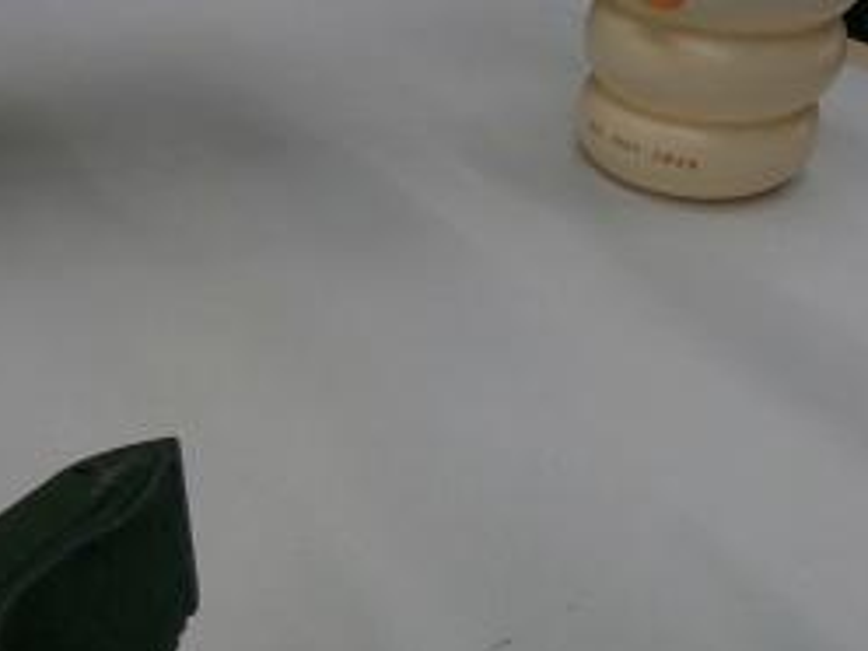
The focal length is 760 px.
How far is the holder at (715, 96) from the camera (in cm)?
29.4
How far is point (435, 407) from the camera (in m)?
0.23
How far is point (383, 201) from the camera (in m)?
0.31
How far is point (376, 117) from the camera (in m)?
0.36
